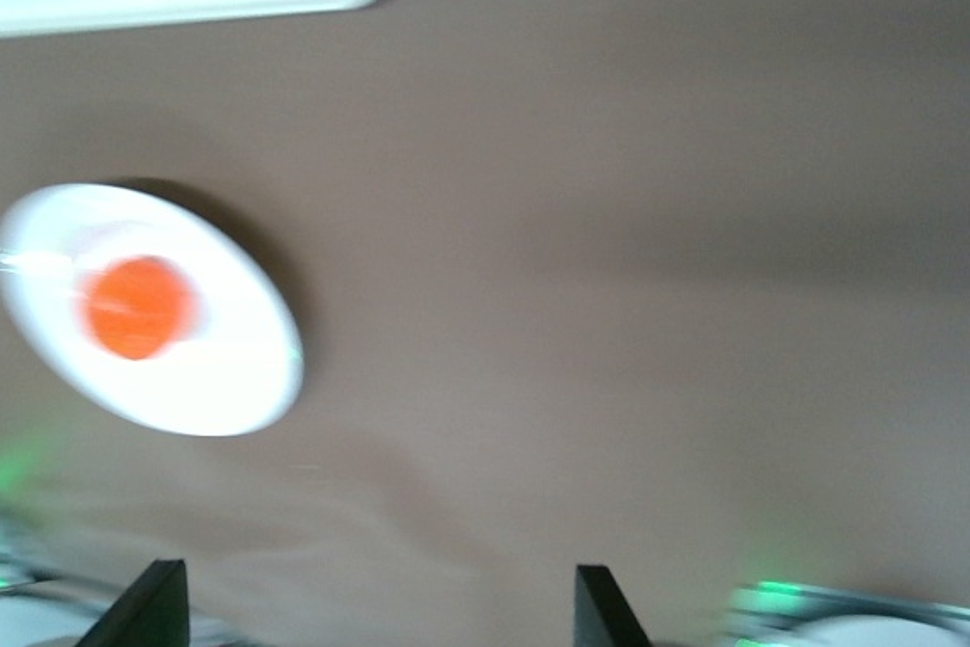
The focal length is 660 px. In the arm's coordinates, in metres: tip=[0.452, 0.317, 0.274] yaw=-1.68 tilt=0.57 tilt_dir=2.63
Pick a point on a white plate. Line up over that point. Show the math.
White plate: pixel (223, 380)
Spot straight below the gripper: (520, 164)
Error right in the image ≈ -0.226 m
Error up in the image ≈ -0.197 m
Image right, in the arm's axes = (cos(yaw), sin(yaw)) = (cos(-1.68), sin(-1.68)) = (-0.109, -0.994)
Image up, in the arm's axes = (-sin(yaw), cos(yaw)) = (0.994, -0.109)
Move = error right × image right + error up × image up = -0.226 × (-0.109, -0.994) + (-0.197) × (0.994, -0.109) = (-0.171, 0.246) m
Target = tip + move = (0.452, 0.317) + (-0.171, 0.246) = (0.281, 0.563) m
Length of the move = √((-0.171)² + 0.246²) = 0.300 m
Lined up before the move (within 0.02 m)? 0.300 ≥ 0.02, so no
